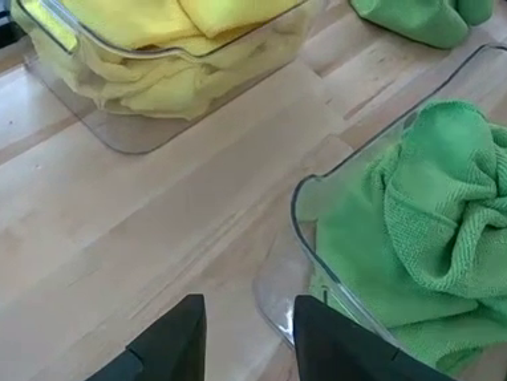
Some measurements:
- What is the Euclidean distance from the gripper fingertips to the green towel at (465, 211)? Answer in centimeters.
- 22.4 centimeters.
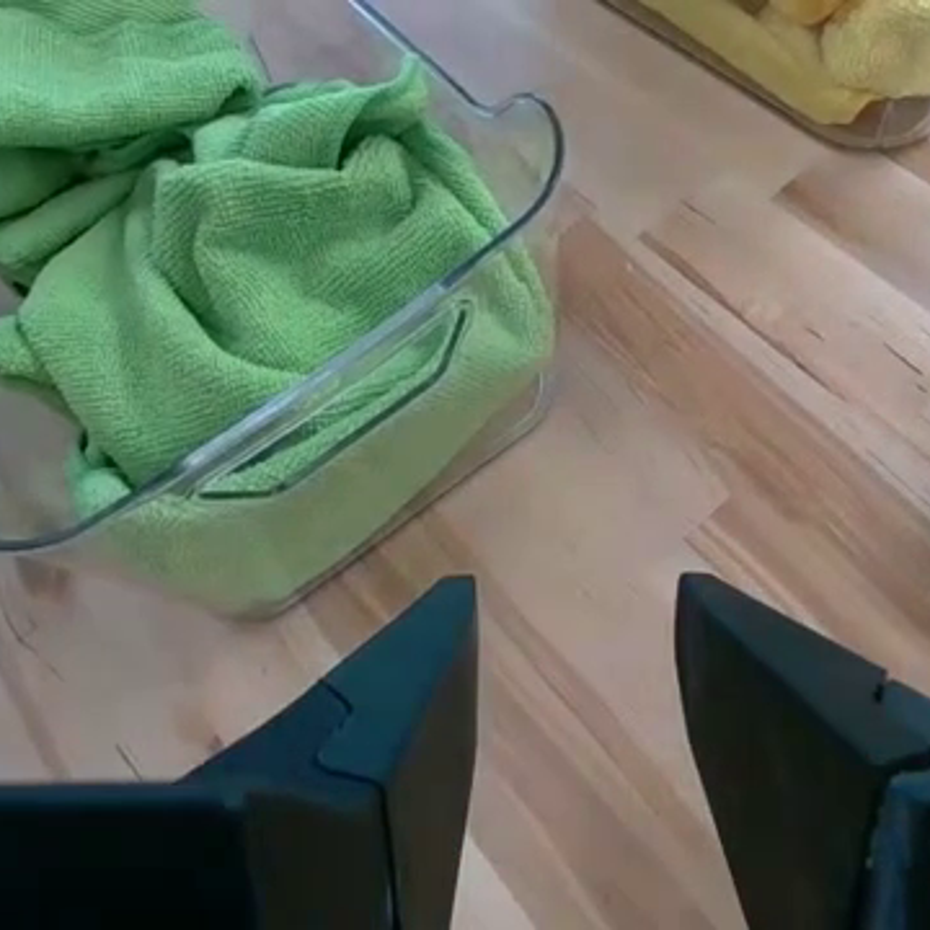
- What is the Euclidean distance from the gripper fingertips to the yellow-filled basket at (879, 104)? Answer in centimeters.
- 28.3 centimeters.
